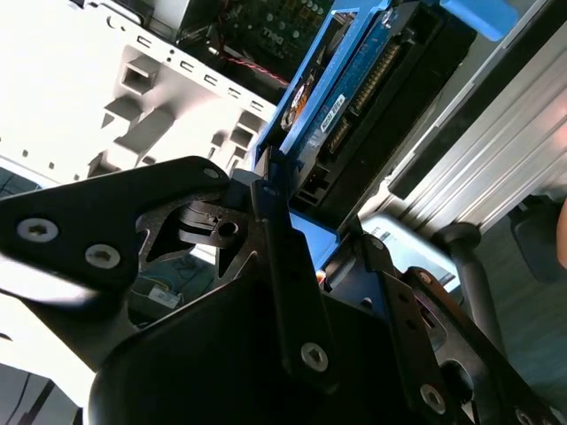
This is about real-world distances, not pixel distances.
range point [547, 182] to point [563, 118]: 13.1 inches
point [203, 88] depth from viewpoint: 18.3 inches
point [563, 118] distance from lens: 18.7 inches
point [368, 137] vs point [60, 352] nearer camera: Point [60, 352]
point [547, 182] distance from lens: 29.3 inches
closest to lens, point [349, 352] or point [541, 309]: Point [349, 352]
